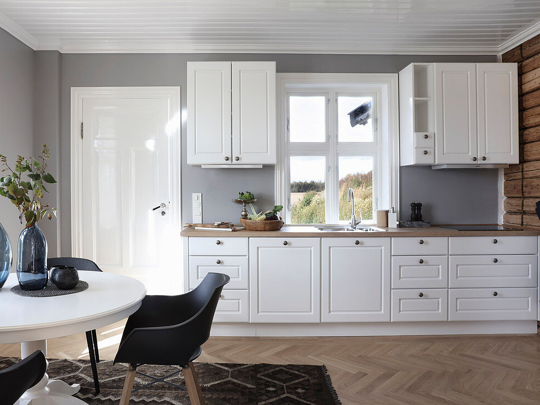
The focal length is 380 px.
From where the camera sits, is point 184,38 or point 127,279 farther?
point 184,38

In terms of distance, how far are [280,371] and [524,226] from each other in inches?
97.7

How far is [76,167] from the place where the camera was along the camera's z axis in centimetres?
353

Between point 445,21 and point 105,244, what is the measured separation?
3.55m

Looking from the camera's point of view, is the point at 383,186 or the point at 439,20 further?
the point at 383,186

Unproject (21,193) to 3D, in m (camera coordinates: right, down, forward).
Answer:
(-1.15, -0.04, 1.75)

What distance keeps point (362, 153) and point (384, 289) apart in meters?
1.36

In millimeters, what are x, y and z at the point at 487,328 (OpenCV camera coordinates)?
(1831, 1063, 3215)

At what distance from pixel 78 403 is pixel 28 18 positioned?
288 centimetres

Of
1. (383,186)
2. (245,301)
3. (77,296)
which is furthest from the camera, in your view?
(383,186)

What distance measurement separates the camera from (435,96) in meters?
3.28

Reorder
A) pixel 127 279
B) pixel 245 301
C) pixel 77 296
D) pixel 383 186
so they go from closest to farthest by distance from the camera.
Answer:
pixel 77 296 → pixel 127 279 → pixel 245 301 → pixel 383 186

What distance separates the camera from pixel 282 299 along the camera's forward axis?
3.07m

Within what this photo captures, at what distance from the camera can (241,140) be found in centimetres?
326

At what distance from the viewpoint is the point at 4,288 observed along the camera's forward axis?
183cm

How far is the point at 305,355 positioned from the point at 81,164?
2.63 m

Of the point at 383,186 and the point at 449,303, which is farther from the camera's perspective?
the point at 383,186

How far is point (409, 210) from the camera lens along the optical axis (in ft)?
12.0

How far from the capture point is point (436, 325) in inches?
126

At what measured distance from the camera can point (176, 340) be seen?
5.35 feet

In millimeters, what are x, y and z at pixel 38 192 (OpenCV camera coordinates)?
(-1068, -48, 1738)

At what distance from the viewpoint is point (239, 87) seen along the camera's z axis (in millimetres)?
3252

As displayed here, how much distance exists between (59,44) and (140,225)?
1.80 m
